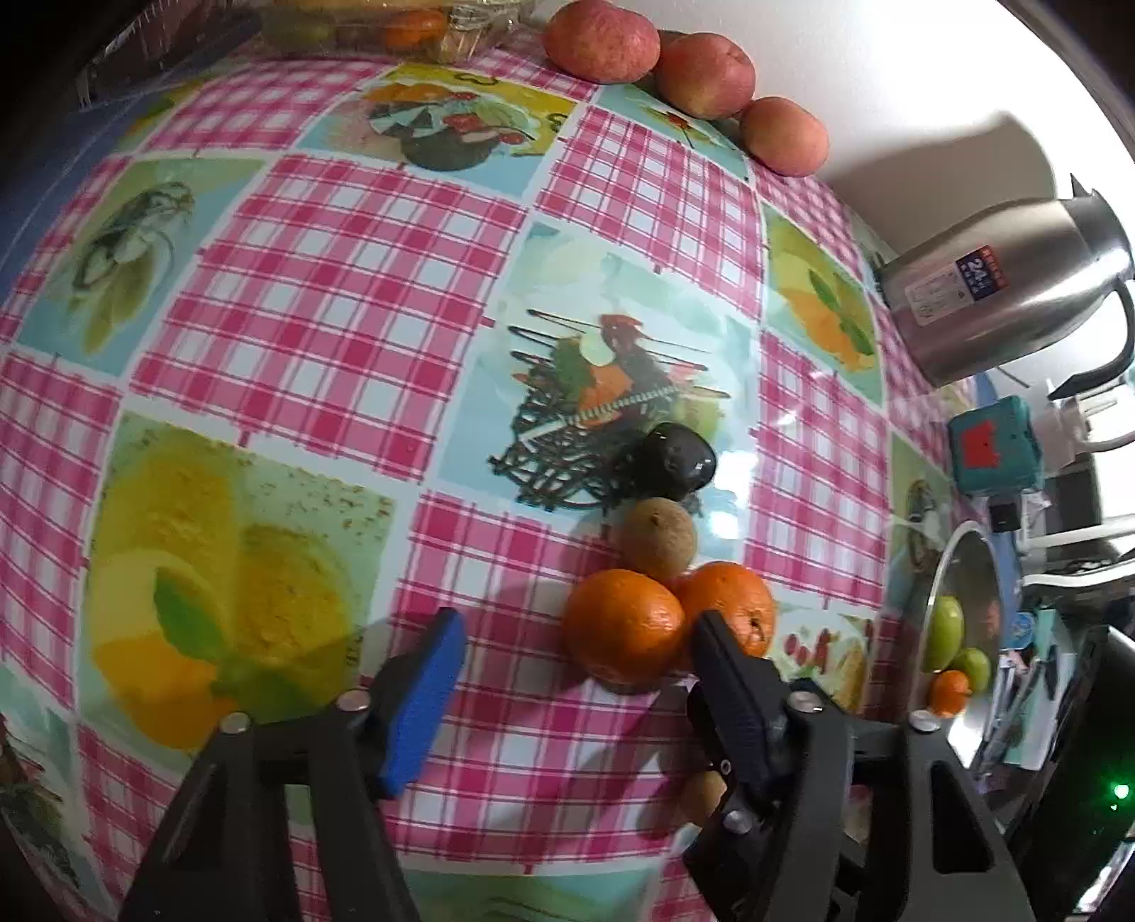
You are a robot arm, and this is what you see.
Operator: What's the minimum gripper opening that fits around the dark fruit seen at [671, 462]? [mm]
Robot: 27 millimeters
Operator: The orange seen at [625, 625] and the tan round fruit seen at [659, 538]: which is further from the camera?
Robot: the tan round fruit
